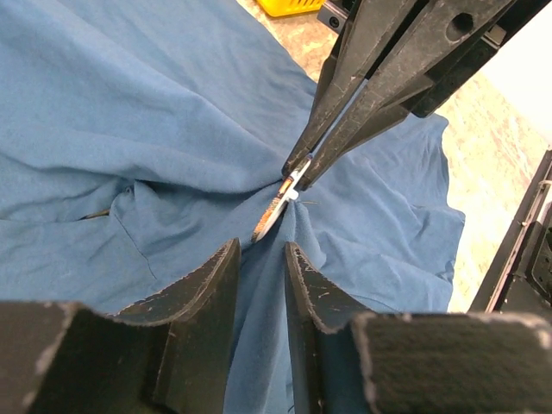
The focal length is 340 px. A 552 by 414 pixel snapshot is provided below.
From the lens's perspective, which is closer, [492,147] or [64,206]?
[64,206]

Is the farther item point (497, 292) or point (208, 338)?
point (497, 292)

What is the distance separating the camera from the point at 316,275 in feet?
0.34

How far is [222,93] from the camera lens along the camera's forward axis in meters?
0.34

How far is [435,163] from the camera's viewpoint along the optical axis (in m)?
0.43

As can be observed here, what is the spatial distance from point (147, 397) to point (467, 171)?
502 millimetres

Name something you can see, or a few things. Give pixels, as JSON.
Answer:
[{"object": "brooch", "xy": [272, 214]}]

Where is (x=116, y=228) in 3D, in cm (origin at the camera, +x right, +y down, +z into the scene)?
(-10.9, 1.3, 23.2)

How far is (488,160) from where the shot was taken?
19.52 inches

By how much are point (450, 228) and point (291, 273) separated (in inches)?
12.23

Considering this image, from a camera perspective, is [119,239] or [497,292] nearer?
[119,239]

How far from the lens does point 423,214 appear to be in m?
0.36

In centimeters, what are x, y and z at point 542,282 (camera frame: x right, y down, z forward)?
(33.1, 9.1, 41.3)

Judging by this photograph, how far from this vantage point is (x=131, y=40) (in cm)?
31.7

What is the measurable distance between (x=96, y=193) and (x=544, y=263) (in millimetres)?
519

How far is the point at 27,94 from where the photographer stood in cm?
25.1

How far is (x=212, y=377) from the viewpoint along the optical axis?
0.09m

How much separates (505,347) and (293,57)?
428 millimetres
